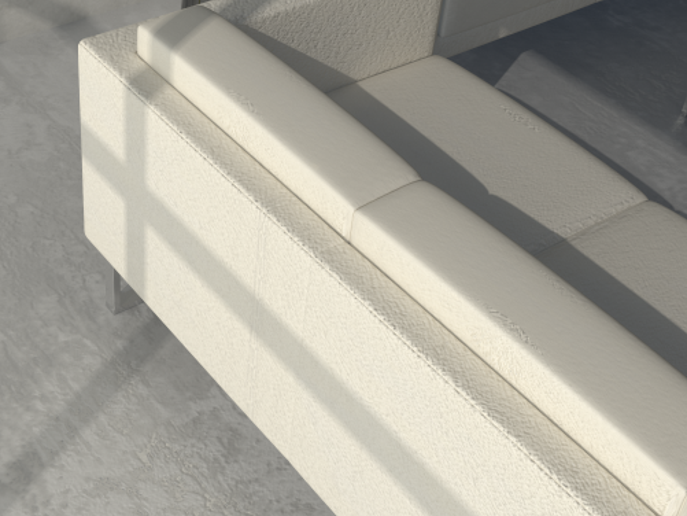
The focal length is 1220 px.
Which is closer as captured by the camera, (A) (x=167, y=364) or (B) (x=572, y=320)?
(B) (x=572, y=320)

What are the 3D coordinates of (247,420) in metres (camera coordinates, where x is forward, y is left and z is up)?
(2.21, 0.17, -0.29)

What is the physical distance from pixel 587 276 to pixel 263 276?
22.2 inches

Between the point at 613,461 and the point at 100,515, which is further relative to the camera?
the point at 100,515

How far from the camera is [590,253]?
6.80ft

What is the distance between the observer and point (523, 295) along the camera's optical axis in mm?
1549

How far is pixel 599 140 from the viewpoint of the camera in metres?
3.00

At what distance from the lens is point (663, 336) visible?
193cm

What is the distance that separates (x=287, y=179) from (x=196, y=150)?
16cm

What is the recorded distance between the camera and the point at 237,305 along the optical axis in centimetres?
189

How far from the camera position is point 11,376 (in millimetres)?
2221

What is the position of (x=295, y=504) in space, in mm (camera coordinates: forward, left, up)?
(2082, 83, -415)

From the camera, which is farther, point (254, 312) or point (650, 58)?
point (650, 58)

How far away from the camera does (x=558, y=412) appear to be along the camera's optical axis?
4.83ft

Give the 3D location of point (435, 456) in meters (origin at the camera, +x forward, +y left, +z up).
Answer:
(1.60, -0.12, -0.25)

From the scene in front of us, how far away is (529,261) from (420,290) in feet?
0.48

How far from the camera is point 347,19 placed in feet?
7.55

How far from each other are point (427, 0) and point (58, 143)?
0.93 m

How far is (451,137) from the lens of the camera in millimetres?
2273

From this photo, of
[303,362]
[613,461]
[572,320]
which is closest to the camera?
[613,461]

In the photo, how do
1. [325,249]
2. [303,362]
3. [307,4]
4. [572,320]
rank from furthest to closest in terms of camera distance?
[307,4]
[303,362]
[325,249]
[572,320]

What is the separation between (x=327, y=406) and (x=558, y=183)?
687mm

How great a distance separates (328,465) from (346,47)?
88cm
